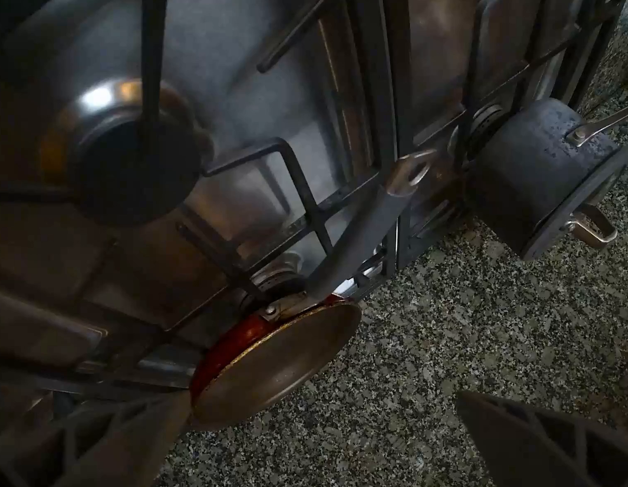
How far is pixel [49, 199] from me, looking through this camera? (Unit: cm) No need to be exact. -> 18 cm.
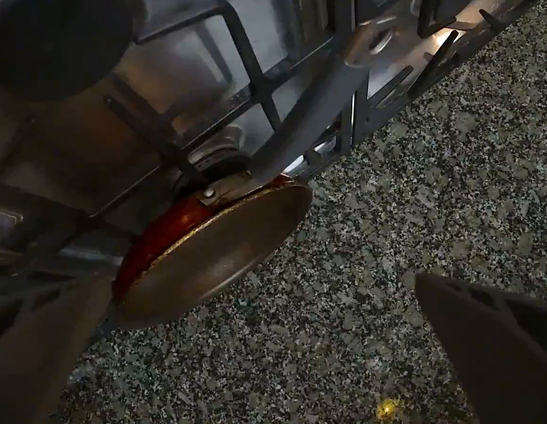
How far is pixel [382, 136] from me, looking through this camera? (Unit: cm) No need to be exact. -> 59 cm.
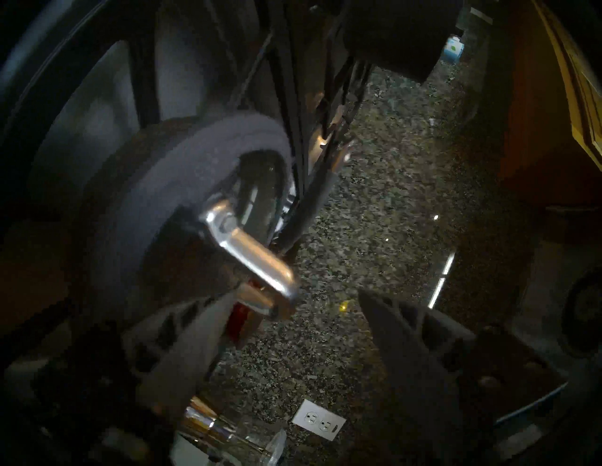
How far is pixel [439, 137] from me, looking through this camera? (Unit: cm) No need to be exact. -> 59 cm.
